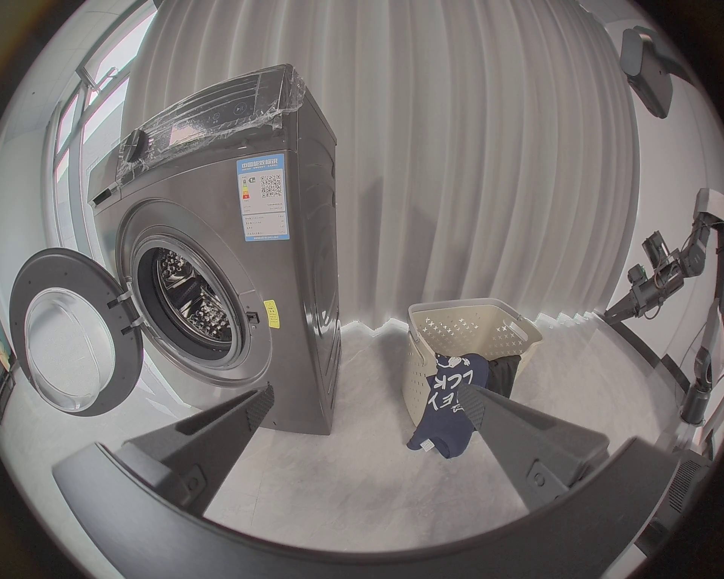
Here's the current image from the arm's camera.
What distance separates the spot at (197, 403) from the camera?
That's 50.7 centimeters.
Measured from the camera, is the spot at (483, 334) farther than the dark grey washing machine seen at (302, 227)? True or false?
true
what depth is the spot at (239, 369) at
It's 38.8 centimeters away.
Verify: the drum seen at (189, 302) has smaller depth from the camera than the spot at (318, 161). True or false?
false
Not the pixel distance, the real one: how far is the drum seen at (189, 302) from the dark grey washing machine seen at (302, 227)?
Roughly 60.2 centimeters.
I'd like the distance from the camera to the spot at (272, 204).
It's about 22.6 centimeters away.
